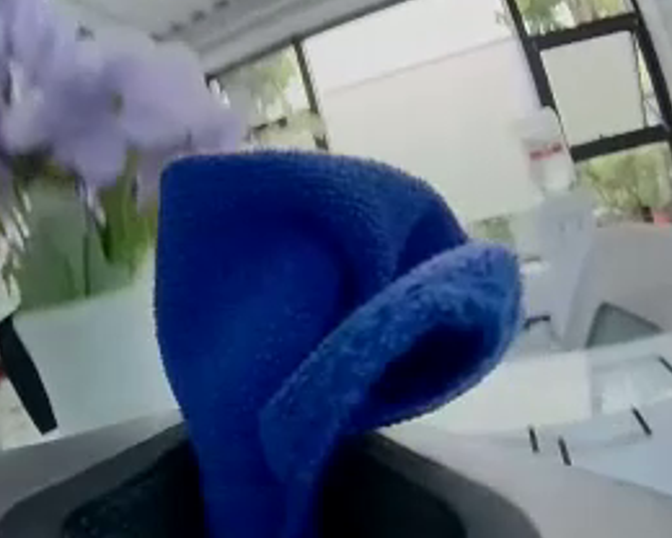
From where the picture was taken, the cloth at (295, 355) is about 0.07 meters away.
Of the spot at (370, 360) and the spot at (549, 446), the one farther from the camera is the spot at (549, 446).
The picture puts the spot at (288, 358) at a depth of 0.07 meters.
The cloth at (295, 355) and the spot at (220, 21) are 3.44 meters apart.
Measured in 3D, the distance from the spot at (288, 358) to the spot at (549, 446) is 0.32 meters.
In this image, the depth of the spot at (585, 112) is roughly 2.52 meters.
